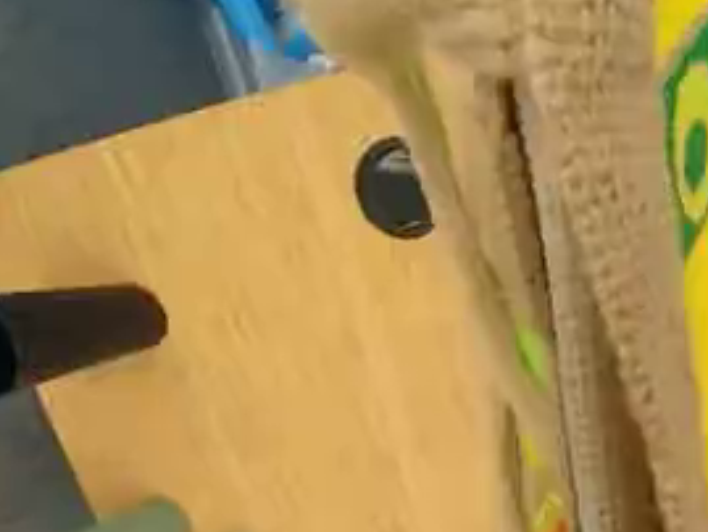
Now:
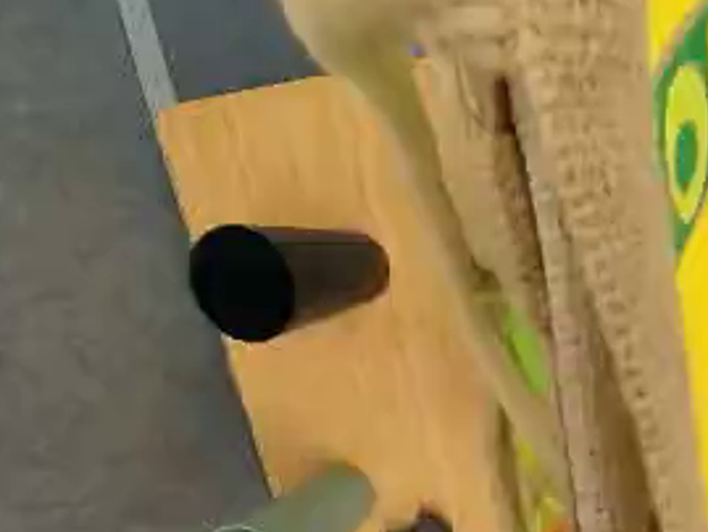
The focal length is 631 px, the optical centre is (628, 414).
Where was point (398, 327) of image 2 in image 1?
[188, 369]
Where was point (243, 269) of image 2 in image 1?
out of view
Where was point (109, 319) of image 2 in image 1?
out of view
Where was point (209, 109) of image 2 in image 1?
out of view
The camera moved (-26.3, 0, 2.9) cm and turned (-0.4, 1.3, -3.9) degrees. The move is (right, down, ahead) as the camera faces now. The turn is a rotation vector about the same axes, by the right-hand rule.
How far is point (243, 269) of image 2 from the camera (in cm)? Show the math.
In image 1: out of view, so can't triangulate
Estimated depth ≈ 51.9 cm
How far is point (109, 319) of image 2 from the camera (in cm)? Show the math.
In image 1: out of view, so can't triangulate
Estimated depth ≈ 59.0 cm
